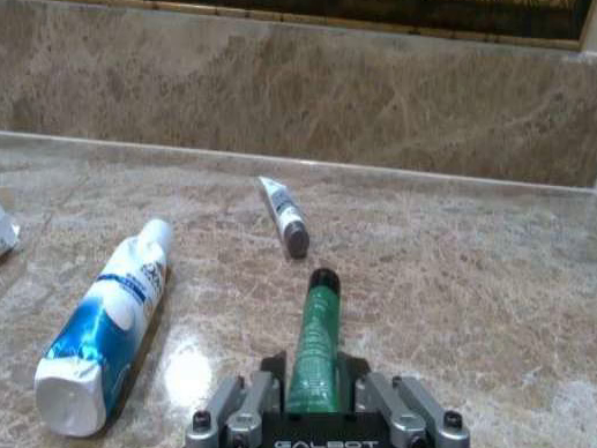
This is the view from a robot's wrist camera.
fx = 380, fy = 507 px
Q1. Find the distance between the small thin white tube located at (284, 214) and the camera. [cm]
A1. 34.6 centimetres

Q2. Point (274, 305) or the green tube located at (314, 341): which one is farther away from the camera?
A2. point (274, 305)

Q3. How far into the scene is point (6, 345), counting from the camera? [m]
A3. 0.238 metres

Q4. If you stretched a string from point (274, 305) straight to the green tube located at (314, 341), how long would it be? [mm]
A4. 70 millimetres

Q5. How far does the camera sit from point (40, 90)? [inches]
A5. 18.4 inches

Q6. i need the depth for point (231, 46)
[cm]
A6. 44.7 centimetres

